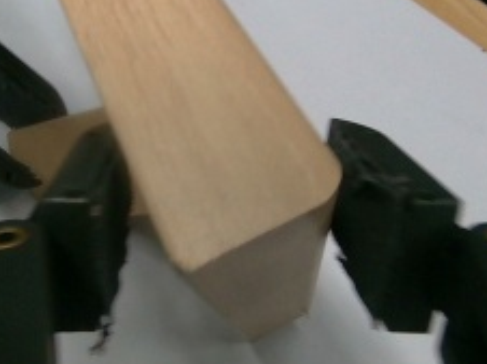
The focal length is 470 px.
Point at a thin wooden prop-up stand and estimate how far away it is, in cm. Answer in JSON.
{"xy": [233, 164], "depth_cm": 5.8}
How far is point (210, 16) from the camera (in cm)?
7.1
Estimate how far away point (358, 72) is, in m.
0.27
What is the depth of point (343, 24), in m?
0.29
